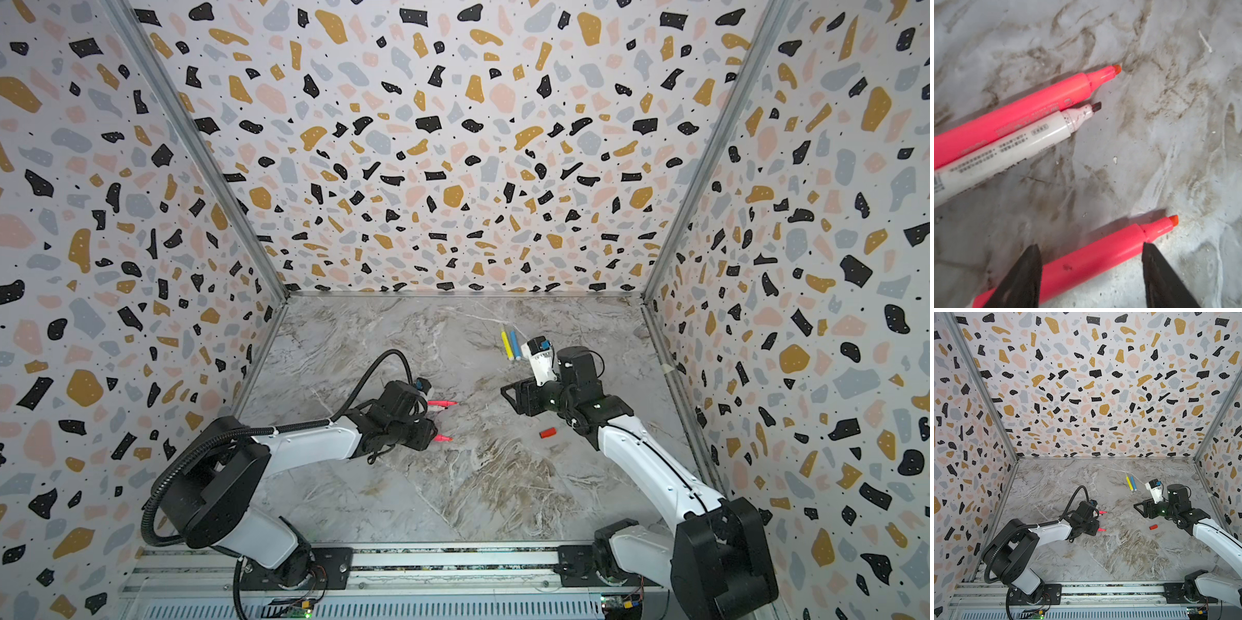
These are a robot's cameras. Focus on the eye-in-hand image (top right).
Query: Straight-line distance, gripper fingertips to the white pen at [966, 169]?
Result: Around 7.2 cm to the white pen at [966, 169].
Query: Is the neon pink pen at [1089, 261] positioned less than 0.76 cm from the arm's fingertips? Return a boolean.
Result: false
